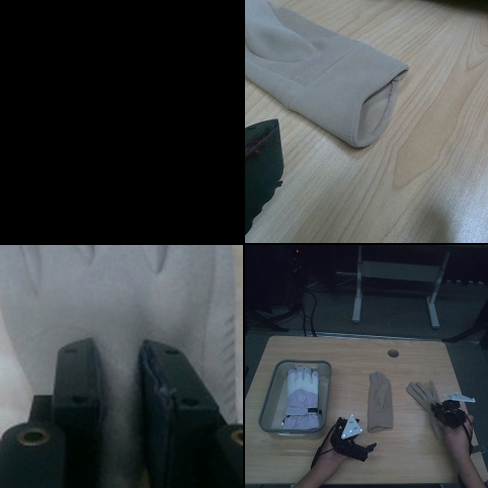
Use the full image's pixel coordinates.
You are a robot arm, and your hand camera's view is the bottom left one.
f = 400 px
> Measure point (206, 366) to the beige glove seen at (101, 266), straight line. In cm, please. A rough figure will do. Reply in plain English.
The segment joining point (206, 366) and the beige glove seen at (101, 266) has a length of 5 cm.
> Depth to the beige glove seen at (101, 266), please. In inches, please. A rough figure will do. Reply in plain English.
From the lens, the beige glove seen at (101, 266) is about 6 in away.
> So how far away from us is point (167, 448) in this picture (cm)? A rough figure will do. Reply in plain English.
From the lens, point (167, 448) is about 8 cm away.
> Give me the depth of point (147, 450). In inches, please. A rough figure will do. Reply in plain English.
From the viewpoint of this photo, point (147, 450) is 4 in away.
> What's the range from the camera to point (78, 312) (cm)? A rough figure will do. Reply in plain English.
The z-distance from the camera to point (78, 312) is 13 cm.
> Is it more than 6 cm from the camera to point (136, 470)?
yes
